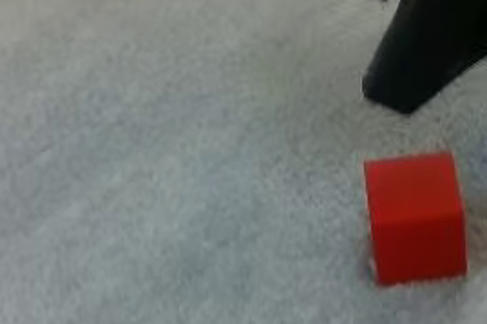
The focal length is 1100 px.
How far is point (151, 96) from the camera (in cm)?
51.1
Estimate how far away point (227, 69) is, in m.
0.521
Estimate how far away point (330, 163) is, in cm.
47.4
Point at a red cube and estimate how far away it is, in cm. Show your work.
Position in the image: (411, 190)
Edges: (409, 156), (424, 280)
Apparent size = sqrt((424 - 409)^2 + (280 - 156)^2) = 125 px
Actual size ≈ 4.7 cm
Distance = focal length * actual size / apparent size = 1100 * 4.7 / 125 = 41.4 cm
